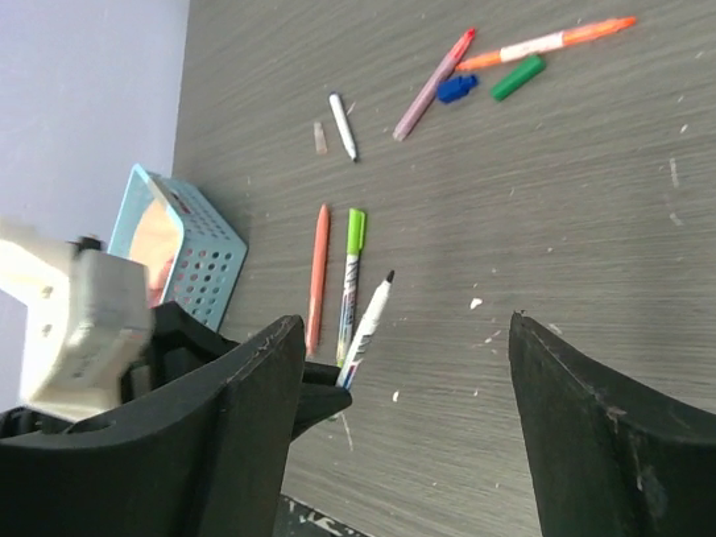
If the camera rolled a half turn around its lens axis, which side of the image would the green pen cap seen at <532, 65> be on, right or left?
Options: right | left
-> left
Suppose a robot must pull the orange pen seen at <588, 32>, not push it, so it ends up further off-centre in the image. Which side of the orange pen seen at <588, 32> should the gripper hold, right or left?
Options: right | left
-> right
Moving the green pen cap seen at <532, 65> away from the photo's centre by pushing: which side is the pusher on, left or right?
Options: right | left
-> left
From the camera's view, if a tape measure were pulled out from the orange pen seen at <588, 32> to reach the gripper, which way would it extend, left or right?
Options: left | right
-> left
